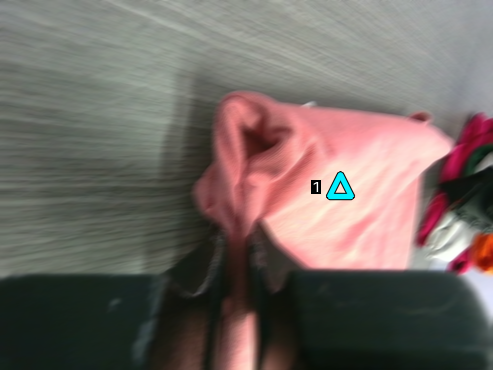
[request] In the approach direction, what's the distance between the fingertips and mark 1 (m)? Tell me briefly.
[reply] I'd say 0.036 meters.
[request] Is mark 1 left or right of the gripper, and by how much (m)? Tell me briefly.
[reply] About 0.060 meters to the right.
